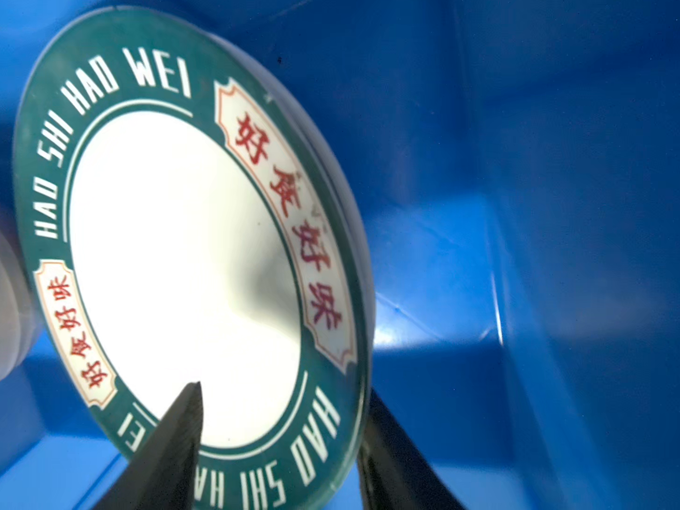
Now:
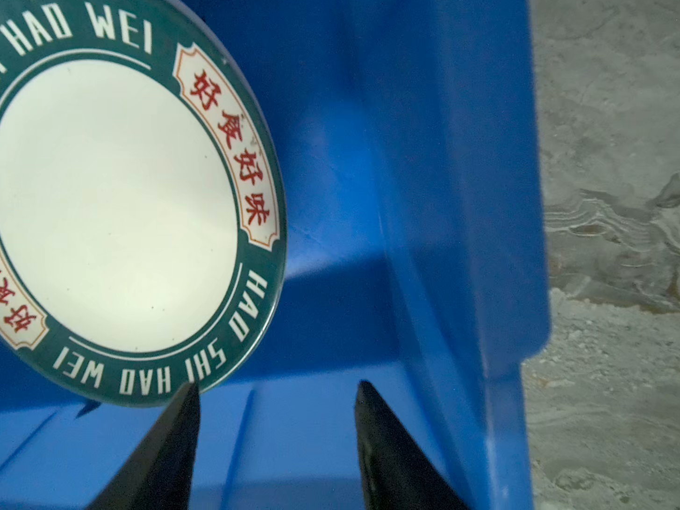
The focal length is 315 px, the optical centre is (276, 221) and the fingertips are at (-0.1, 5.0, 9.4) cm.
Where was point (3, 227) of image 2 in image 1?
[82, 283]
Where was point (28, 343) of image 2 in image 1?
[99, 402]
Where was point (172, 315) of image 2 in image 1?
[229, 413]
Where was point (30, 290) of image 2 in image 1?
[103, 348]
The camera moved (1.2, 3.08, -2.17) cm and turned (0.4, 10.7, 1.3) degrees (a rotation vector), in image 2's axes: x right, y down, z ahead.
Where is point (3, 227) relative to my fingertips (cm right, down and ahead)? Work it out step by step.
In image 1: (82, 283)
Lens distortion: small
With the camera's turn undone = (82, 283) rotated by (-0.4, -10.7, -1.3) degrees = (-9, 301)
Disparity in y = 301 − 227 = 74 px
Pixels from centre = 301 − 221 = 80 px
Depth = (focal length × move down − pixels from centre × move ahead) / disparity = (315 × 3.08 − 80 × (-2.17)) / 74 = (970.2 − (-173.6)) / 74 = 1143.8 / 74 = 15.5 cm
Right of the camera = (x − centre x) × depth / focal length = (3 − 276) × 15.5 / 315 = -13.4 cm
Down from the camera = (y − centre y) × depth / focal length = (227 − 221) × 15.5 / 315 = 0.3 cm
Offset = (right, down, depth) − fingertips = (-13.4, 0.3, 15.5) − (-0.1, 5.0, 9.4) = (-13.3, -4.7, 6.1) cm
If I closed now, would that point be between the fingertips? no
